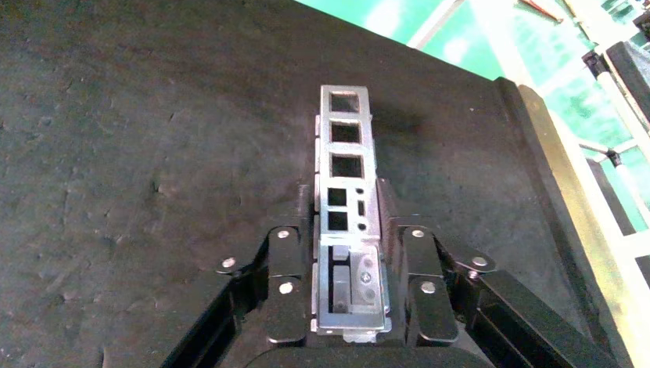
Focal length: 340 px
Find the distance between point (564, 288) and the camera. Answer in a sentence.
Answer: The depth of point (564, 288) is 24.5 centimeters.
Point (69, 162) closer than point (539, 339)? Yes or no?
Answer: No.
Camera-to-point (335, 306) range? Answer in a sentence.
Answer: Point (335, 306) has a depth from the camera of 13.5 centimeters.
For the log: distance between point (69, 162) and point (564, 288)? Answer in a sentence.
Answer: The direct distance between point (69, 162) and point (564, 288) works out to 31.0 centimeters.
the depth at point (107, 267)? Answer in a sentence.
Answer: Point (107, 267) lies at roughly 12.7 centimeters from the camera.
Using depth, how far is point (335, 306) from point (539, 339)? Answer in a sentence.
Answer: Between point (335, 306) and point (539, 339), the distance is 7.3 centimeters.
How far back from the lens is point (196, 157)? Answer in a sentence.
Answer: Measured from the camera, point (196, 157) is 16.2 centimeters away.
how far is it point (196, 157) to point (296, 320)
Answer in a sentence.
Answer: A string stretched from point (196, 157) to point (296, 320) would measure 10.5 centimeters.
